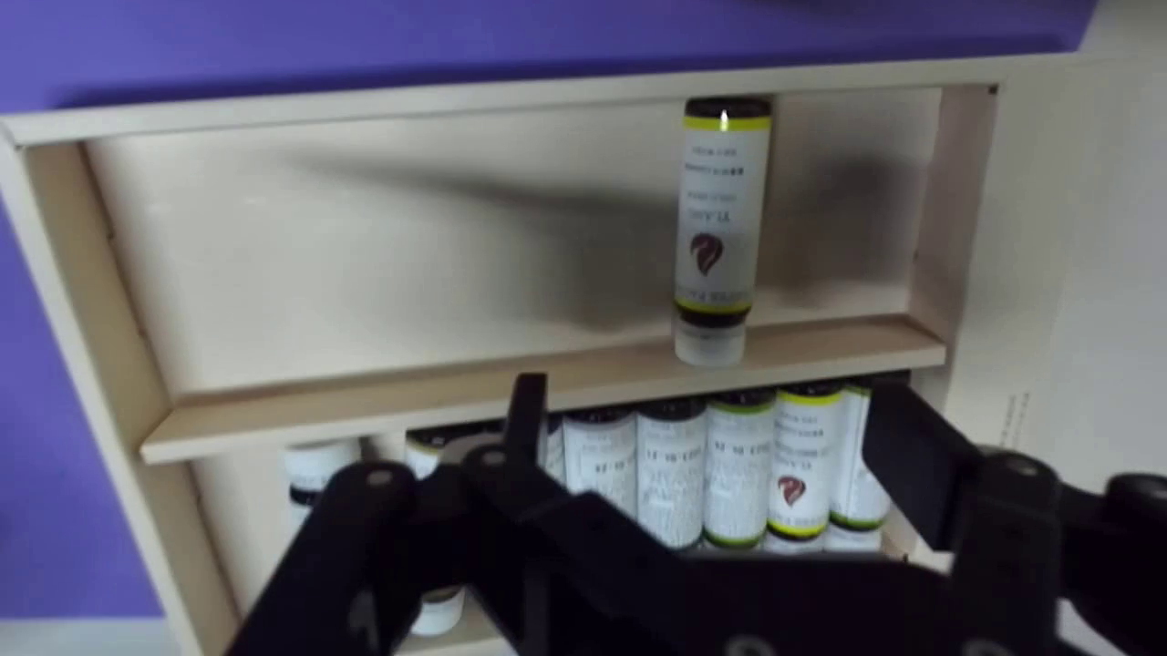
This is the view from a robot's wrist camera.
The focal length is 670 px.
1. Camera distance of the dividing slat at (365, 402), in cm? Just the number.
20.6
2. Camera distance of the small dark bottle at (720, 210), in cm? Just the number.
18.9
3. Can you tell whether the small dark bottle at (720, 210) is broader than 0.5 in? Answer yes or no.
yes
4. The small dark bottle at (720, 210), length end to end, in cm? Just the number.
8.0
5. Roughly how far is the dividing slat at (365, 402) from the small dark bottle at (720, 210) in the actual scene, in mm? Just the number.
121
